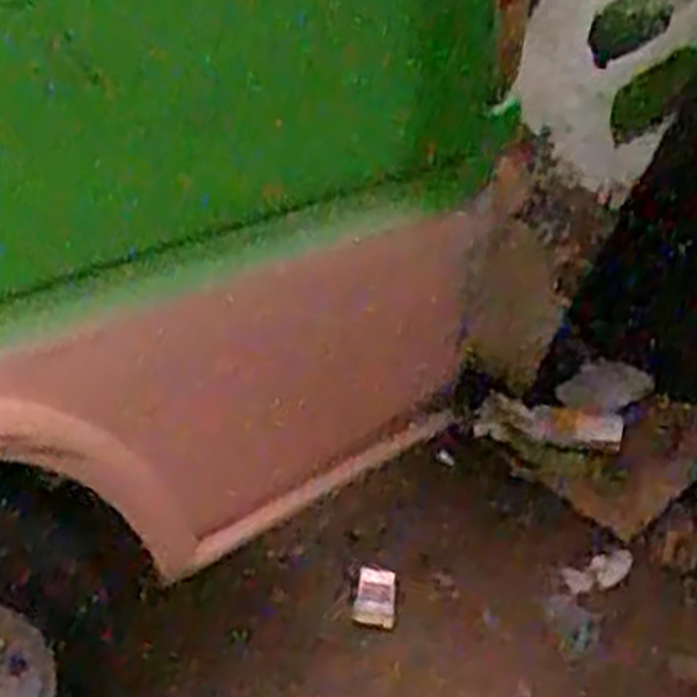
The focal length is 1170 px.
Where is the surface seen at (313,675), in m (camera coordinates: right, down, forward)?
(-0.050, 0.456, 1.674)

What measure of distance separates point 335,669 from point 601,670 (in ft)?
1.20

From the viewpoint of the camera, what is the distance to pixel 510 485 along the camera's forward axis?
1.96 meters

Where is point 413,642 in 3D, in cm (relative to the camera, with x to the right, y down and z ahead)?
(8.9, 40.8, 167.5)

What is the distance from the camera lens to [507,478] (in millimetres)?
1960

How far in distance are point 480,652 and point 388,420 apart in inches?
15.78

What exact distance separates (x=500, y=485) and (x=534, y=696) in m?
0.46

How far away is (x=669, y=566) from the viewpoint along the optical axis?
179.0 centimetres

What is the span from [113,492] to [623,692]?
0.80 metres

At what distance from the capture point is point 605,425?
185.4 centimetres

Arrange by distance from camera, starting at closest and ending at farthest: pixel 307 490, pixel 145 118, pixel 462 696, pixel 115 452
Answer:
1. pixel 145 118
2. pixel 115 452
3. pixel 307 490
4. pixel 462 696

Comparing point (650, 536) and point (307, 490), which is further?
point (650, 536)

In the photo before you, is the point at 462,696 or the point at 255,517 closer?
the point at 255,517

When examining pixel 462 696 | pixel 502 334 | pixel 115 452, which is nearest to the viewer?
pixel 115 452

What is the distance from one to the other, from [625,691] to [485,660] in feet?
0.67

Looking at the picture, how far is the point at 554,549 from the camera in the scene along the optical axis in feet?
6.28

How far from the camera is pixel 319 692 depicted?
1.66 meters

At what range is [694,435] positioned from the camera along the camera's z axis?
5.815ft

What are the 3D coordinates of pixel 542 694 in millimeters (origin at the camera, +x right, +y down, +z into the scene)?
(250, 447, 1576)

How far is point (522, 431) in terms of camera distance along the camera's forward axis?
6.382ft

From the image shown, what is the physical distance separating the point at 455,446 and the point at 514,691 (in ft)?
1.65

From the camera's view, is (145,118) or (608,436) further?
(608,436)

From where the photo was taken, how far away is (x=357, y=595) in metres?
1.72
